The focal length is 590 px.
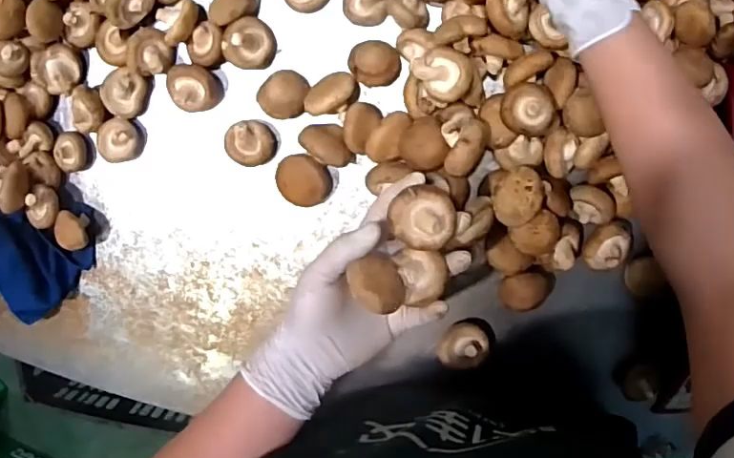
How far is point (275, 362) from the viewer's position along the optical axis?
406mm

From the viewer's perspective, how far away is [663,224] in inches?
12.20

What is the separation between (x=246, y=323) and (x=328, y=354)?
0.159 meters

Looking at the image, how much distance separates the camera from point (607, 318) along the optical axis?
0.554 m

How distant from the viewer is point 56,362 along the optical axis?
57.2 cm

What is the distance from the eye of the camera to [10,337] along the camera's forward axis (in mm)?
573

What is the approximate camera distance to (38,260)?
515 mm

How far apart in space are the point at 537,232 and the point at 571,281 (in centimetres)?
9.8

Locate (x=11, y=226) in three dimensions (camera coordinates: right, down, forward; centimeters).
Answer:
(-35.2, 1.3, 50.7)

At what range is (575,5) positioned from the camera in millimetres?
315

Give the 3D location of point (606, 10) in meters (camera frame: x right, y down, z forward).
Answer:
(0.142, -0.126, 0.308)

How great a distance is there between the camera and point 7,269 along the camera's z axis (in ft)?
1.622

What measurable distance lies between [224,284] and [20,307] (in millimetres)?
212

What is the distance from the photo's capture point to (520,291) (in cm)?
47.9

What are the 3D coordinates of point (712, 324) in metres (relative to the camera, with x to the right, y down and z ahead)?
(0.184, 0.060, 0.277)
